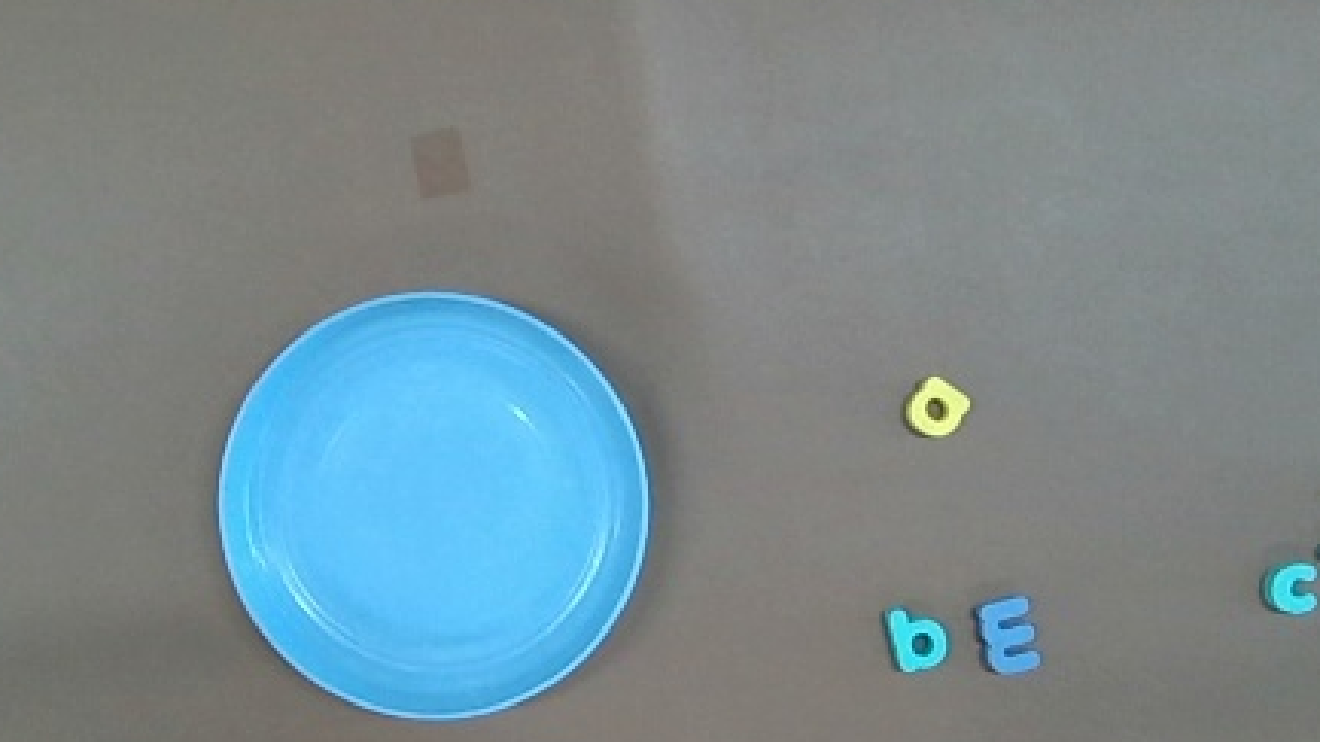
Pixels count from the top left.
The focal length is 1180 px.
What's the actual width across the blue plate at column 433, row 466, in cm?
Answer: ~19.6 centimetres
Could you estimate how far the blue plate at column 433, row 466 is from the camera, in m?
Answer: ~0.559 metres
